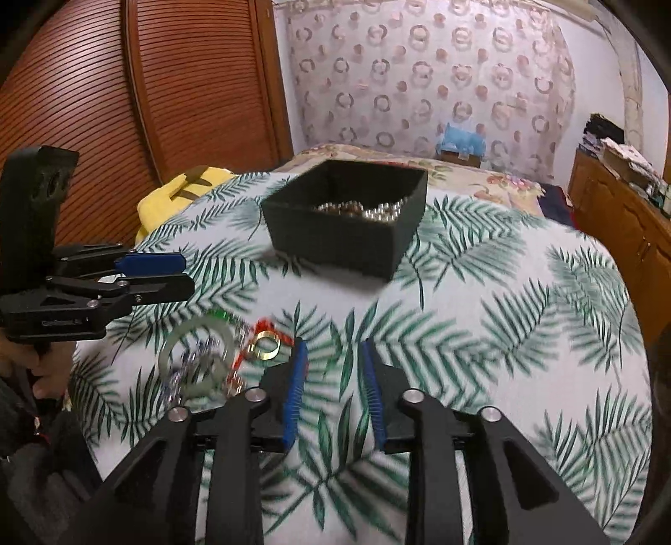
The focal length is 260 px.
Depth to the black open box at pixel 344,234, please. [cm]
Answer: About 20.1 cm.
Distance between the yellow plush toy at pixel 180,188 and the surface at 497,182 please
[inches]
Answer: About 52.0 in.
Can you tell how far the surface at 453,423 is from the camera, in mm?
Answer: About 67 mm.
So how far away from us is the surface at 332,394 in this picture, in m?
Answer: About 0.149 m.
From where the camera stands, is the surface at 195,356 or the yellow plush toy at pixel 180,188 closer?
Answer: The surface at 195,356.
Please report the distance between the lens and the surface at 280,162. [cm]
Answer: About 135.4 cm.
